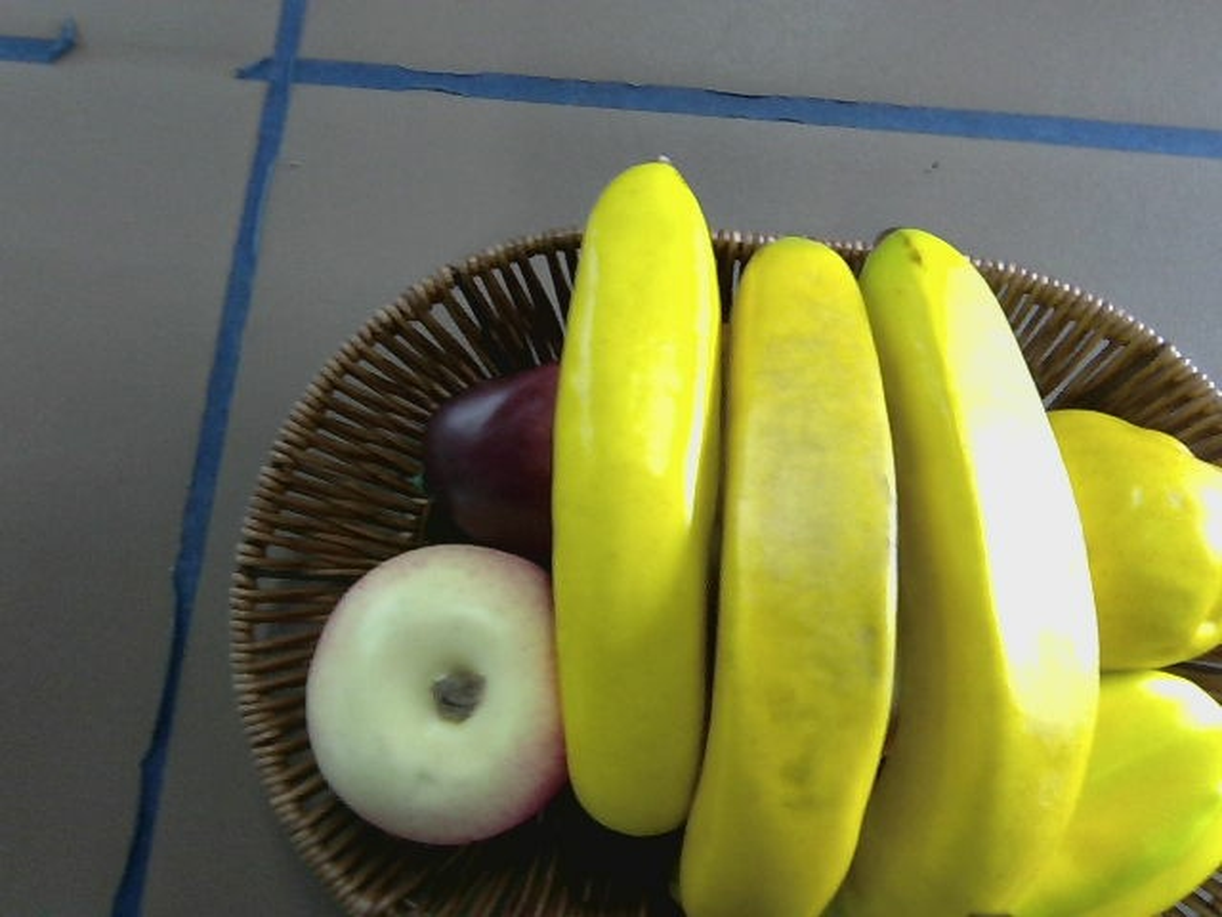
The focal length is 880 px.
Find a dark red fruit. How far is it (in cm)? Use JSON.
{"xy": [489, 434], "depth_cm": 25.0}
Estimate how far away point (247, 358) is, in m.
0.32
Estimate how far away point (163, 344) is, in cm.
32.5
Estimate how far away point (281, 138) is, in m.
0.33
